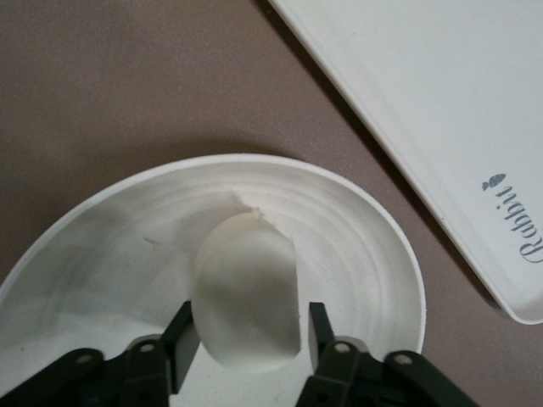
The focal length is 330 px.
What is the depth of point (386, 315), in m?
0.182
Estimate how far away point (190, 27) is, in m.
0.132
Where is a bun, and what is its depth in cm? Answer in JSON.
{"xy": [245, 301], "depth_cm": 12.6}
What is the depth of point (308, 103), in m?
0.153
